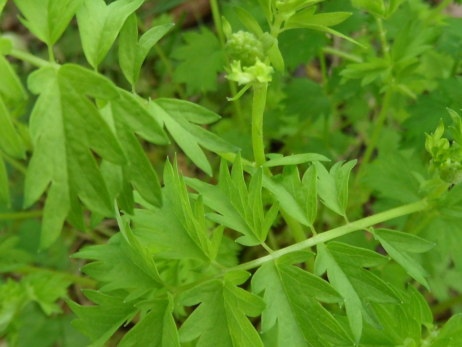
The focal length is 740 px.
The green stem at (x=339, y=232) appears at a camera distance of 12 centimeters.
